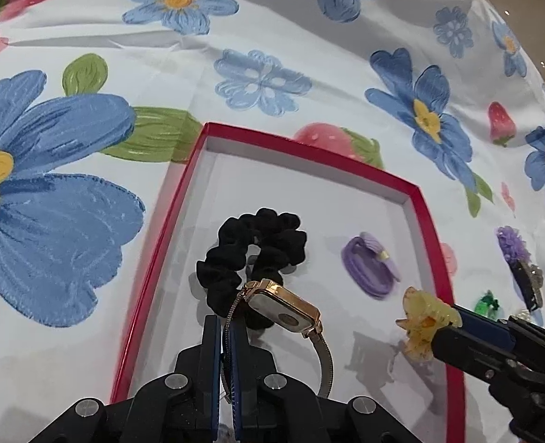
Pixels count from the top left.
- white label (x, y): not in view
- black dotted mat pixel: no black dotted mat in view
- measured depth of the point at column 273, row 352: 154 millimetres
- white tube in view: no
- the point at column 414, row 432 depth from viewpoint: 143 millimetres
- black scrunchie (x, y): column 255, row 248
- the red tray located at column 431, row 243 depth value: 231 millimetres
